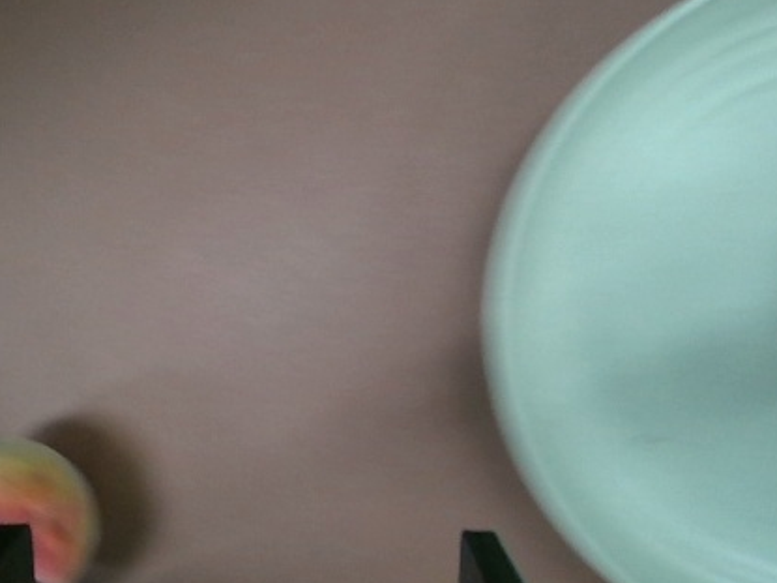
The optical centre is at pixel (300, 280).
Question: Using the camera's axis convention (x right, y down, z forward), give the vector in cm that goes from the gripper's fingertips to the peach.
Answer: (-10.2, 1.7, 11.2)

